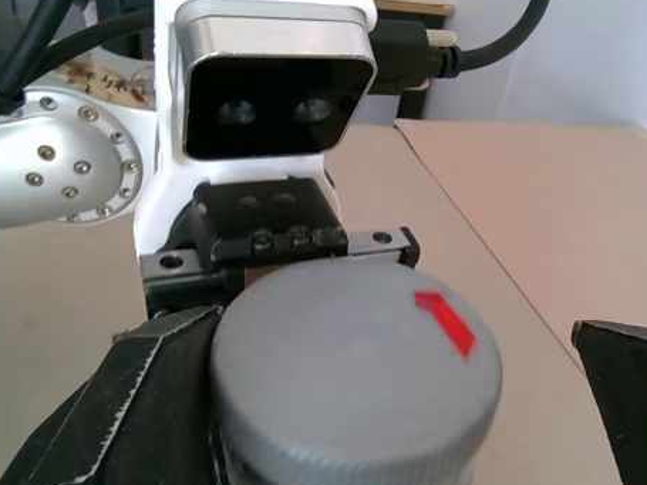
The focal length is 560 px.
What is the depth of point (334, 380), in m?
0.09
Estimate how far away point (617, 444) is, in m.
0.09
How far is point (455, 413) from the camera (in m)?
0.08
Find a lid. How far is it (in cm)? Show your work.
Position in the image: (357, 364)
Edges: (214, 379), (501, 379)
Size in the image = 501 - 214 = 287 px
Actual size ≈ 4.6 cm
Distance = focal length · actual size / size in the image = 560 · 4.6 / 287 = 9.0 cm
